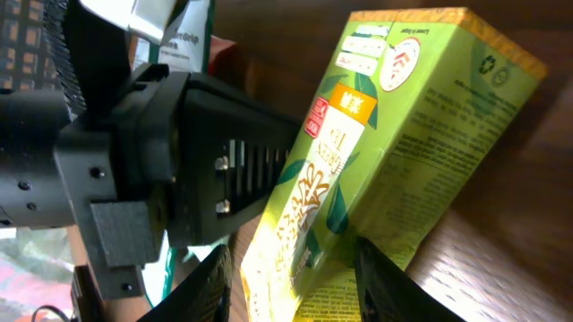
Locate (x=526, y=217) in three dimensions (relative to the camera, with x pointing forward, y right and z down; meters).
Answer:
(0.095, 0.081, 0.019)

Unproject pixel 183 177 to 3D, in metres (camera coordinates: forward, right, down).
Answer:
(0.108, -0.037, 0.007)

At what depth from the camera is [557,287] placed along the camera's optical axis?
0.292ft

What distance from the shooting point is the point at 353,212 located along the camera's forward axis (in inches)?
3.51

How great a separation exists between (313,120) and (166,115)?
55mm

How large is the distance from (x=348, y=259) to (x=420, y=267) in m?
0.041

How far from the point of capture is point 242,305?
0.202m

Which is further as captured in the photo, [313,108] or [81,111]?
[313,108]

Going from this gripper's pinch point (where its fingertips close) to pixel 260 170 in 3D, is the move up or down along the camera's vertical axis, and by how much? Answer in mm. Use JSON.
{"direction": "up", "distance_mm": 30}

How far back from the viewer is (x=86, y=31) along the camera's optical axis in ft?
0.301

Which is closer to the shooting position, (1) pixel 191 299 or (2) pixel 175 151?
(1) pixel 191 299

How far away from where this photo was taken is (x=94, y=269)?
0.090 metres

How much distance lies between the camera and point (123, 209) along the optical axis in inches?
3.26

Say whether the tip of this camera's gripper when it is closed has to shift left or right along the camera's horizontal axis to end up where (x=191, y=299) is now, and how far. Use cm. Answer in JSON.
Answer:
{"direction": "left", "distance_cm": 1.9}

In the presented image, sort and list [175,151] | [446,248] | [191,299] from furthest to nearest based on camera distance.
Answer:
[446,248]
[175,151]
[191,299]

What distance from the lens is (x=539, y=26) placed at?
0.319 feet

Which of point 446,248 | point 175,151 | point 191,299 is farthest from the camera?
point 446,248

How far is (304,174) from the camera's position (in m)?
0.114

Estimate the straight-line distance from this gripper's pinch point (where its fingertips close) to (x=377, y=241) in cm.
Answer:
3.3

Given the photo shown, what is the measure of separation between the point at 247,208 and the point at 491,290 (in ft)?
0.320

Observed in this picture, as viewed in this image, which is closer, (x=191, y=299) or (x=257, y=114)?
(x=191, y=299)

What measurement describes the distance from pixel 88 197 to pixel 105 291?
0.036 m

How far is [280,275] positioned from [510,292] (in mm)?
79

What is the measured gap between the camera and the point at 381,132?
85mm

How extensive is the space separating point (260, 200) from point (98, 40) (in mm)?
89

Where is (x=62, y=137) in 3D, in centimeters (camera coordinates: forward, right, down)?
(7.7, -5.9, -0.6)

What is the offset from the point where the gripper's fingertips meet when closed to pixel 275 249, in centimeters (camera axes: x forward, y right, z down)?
(2.6, -0.3, 0.3)
